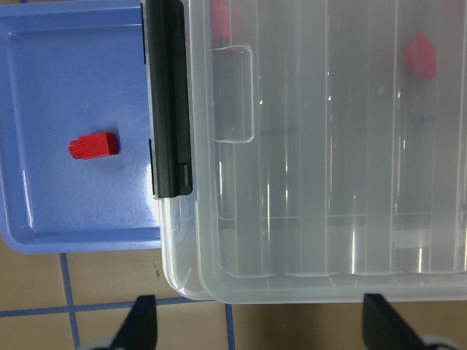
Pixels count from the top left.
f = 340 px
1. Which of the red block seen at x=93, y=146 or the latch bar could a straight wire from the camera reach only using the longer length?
the red block
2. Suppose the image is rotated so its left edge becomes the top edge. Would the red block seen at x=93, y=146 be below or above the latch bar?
above
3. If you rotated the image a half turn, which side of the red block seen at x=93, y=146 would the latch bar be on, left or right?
left
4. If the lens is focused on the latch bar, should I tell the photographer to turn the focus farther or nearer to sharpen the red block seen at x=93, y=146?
farther
